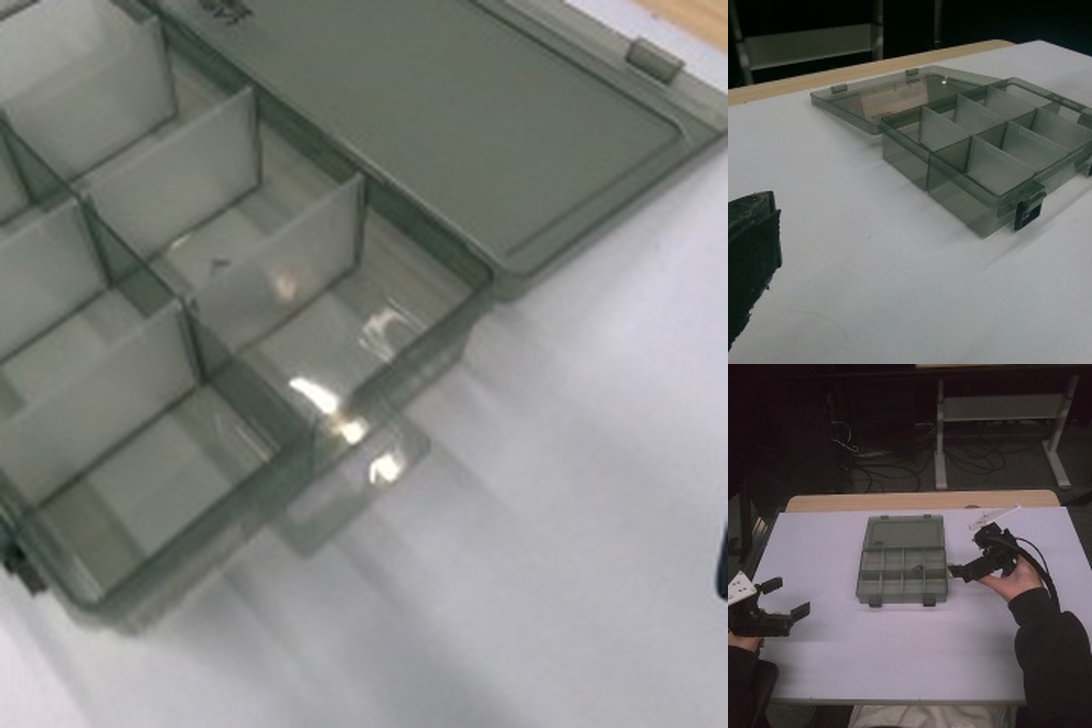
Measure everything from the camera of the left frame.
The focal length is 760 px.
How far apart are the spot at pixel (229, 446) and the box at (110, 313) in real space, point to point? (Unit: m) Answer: About 0.06 metres
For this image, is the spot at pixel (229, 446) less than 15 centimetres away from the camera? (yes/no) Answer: No
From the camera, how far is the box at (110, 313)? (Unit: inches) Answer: About 9 inches
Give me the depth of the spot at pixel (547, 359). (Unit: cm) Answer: About 24 centimetres
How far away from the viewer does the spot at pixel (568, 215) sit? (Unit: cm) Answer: About 26 centimetres
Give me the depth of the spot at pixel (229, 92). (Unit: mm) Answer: About 243 millimetres
